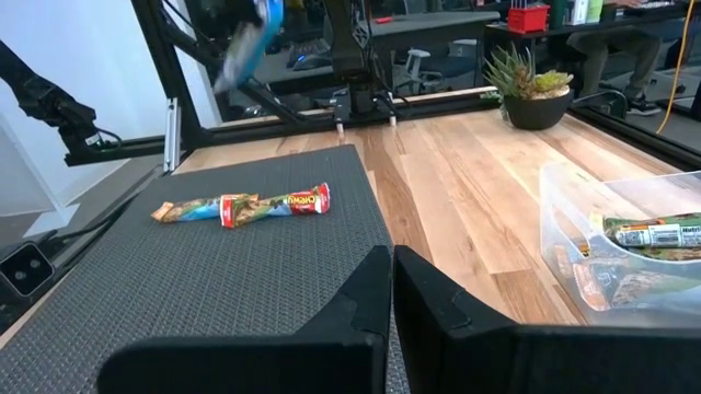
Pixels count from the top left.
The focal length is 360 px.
Operator: How far off is the spot at (440, 232) from whoever took this picture? (Unit: inches) Digits only.
Robot: 15.0
Operator: Is the spot at (80, 62) nearer to the camera than the spot at (510, 223), or the other way round?
Robot: spot at (510, 223)
Operator: What margin of depth does the spot at (195, 49) have over the spot at (643, 196)? (Unit: inches) Digits only.
Robot: 11.0
Operator: Let me know the depth of the spot at (607, 42). (Unit: inches) Digits only.
Robot: 105.0
Operator: Say whether the spot at (137, 62) is located less than 60 inches from the camera that shot this. Reply YES or NO.
Robot: NO.
Operator: What's the distance between the spot at (510, 223) and the spot at (137, 62)? (Unit: inches) Digits only.
Robot: 152.6
Operator: From the spot at (195, 49), how far is the spot at (80, 62)? (Unit: inches) Digits only.
Robot: 120.0
